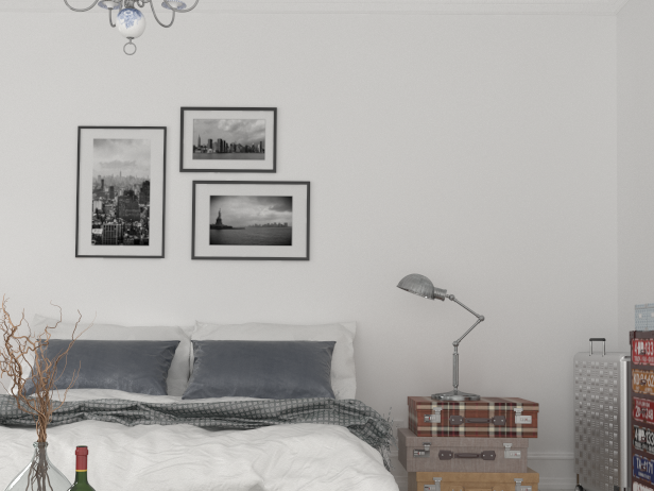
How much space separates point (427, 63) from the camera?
5887mm

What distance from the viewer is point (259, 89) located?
5853 mm

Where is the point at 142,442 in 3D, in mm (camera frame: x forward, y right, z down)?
(3412, -678, 724)

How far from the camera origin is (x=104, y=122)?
5.82 metres

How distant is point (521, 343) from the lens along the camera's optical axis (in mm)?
5720

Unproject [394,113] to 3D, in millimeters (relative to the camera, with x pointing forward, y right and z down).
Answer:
(5852, 412, -808)

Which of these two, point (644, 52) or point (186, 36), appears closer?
point (644, 52)

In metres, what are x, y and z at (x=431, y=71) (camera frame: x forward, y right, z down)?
(5.88, 0.64, -1.06)

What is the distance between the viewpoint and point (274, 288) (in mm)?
5731

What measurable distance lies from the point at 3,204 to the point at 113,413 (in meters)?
2.44

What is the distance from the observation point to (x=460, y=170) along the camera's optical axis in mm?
5821

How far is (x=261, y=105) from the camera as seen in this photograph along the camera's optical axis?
5.85 meters

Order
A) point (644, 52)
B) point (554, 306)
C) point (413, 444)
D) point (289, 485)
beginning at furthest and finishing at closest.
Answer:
point (554, 306), point (644, 52), point (413, 444), point (289, 485)

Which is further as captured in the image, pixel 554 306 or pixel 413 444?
pixel 554 306

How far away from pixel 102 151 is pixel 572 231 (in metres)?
2.92

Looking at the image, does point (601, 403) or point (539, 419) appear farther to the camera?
point (539, 419)

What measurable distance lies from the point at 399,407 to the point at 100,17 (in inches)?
119

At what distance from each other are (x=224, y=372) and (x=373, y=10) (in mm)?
2445

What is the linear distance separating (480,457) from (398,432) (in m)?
0.60

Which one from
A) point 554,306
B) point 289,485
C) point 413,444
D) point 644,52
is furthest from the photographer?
point 554,306

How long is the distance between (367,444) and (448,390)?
219cm

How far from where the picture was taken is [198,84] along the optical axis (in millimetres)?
5852

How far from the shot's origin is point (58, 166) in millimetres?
5789
